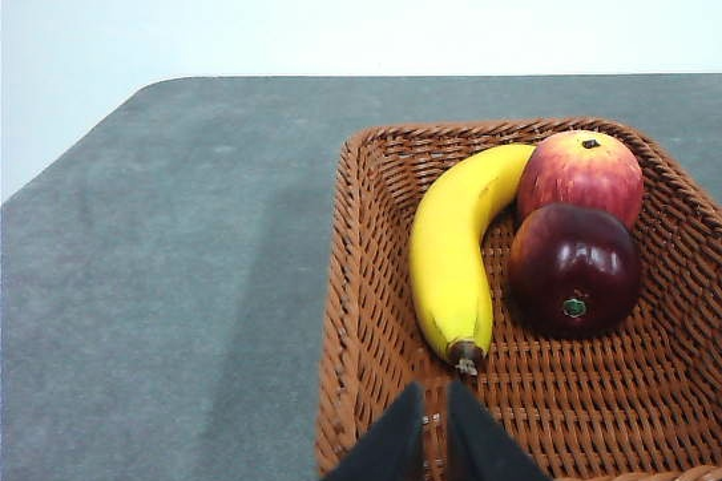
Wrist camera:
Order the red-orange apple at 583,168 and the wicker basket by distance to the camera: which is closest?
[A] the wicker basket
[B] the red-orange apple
[A]
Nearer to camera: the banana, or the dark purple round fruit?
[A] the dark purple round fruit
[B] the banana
[A]
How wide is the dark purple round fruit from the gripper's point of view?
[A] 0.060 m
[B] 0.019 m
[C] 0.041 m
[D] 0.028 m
[A]
